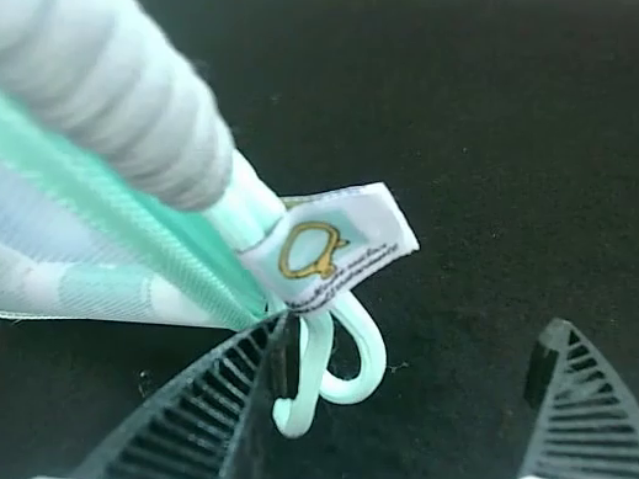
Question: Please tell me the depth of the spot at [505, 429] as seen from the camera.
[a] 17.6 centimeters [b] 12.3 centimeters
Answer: [a] 17.6 centimeters

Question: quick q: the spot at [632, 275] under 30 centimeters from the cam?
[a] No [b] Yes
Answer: [b] Yes

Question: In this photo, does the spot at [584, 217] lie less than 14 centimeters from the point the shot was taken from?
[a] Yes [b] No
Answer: [b] No

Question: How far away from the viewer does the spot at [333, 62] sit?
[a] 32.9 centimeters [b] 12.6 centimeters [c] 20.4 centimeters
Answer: [a] 32.9 centimeters

